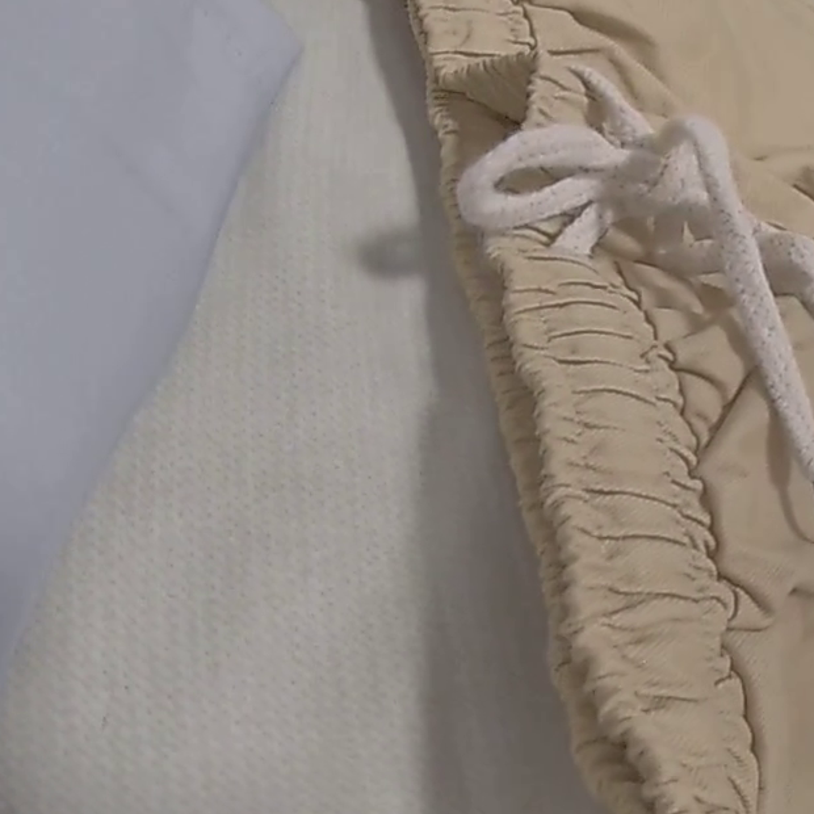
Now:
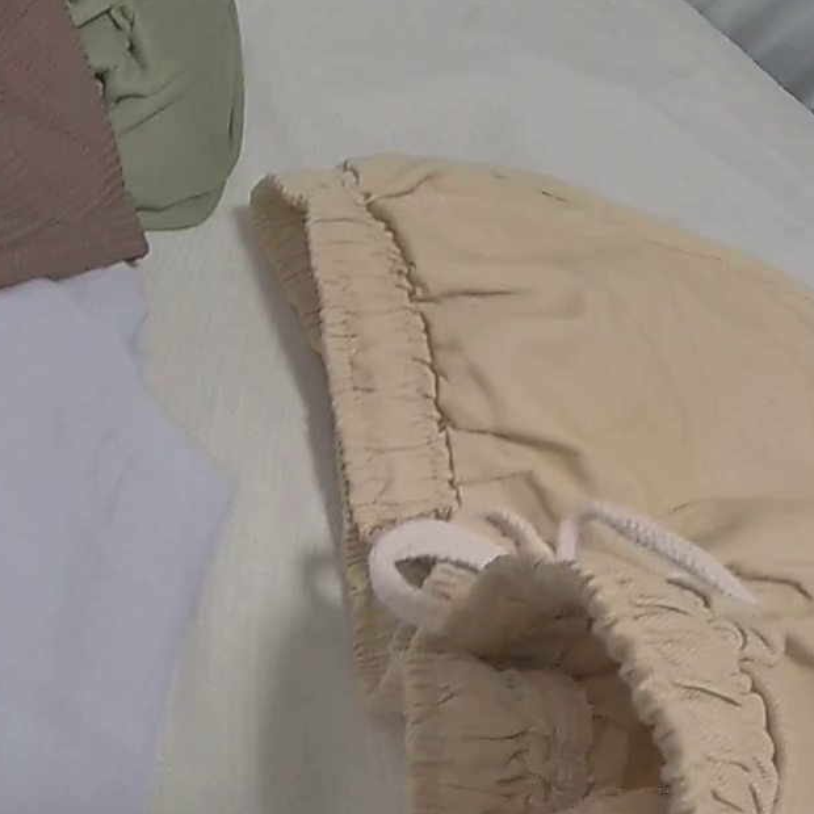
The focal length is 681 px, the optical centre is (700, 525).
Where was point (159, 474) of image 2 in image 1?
[233, 7]
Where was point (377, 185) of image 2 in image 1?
out of view
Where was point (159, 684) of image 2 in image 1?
[226, 179]
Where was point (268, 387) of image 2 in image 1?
out of view
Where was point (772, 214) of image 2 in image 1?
out of view
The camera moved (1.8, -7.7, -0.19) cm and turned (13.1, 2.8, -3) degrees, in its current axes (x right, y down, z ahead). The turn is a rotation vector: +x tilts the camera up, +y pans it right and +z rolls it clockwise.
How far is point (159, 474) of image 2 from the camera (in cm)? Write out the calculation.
In image 1: (233, 7)
Lens distortion: too large to triangulate
Depth by eye ≈ 12.2 cm
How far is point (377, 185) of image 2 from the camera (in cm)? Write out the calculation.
In image 1: out of view, so can't triangulate
Depth by eye ≈ 19.2 cm
